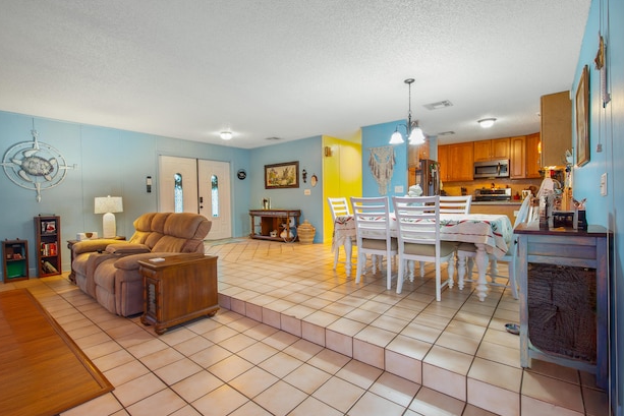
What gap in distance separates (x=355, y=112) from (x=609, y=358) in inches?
161

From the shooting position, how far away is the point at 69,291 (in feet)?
11.8

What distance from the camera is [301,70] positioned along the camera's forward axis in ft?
10.4

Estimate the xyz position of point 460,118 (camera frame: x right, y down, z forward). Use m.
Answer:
(2.60, -1.57, 5.16)

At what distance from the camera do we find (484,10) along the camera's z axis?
86.8 inches

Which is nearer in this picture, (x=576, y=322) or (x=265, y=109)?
(x=576, y=322)

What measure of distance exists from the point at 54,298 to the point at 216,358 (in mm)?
2594

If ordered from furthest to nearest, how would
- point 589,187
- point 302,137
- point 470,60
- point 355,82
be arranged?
point 302,137 > point 355,82 > point 470,60 > point 589,187

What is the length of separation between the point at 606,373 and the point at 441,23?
8.15ft

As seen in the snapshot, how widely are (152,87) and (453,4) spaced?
3.26 m

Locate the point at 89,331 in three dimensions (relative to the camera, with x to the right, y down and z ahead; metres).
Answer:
(-1.90, 1.05, 2.49)

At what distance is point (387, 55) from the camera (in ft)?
9.31

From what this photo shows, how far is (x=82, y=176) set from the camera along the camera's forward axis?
16.3ft

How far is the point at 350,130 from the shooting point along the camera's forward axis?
606cm

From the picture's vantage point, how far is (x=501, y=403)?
1.49 m

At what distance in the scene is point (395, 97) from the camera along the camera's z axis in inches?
158

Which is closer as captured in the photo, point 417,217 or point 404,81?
point 417,217

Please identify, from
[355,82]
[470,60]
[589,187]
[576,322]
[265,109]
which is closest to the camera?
[576,322]

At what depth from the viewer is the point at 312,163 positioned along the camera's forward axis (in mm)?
6577

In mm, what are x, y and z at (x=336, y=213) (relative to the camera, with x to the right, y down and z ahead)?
(352, 72, 4266)

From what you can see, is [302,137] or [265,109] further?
[302,137]

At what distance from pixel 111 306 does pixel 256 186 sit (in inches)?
203

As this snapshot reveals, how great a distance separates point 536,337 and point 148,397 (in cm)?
221
